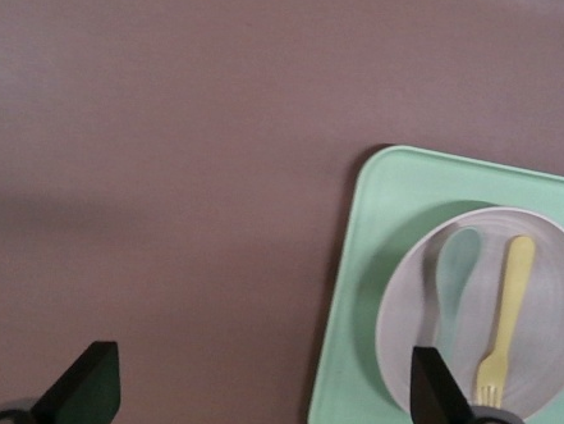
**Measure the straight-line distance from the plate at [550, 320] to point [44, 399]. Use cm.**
43.0 cm or so.

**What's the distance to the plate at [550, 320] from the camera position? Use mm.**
The depth is 432 mm.

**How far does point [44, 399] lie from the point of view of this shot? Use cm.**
12.2 cm or so.

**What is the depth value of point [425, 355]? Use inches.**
That's 5.6 in.

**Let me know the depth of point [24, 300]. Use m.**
About 0.367 m.

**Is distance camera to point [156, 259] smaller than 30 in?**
yes

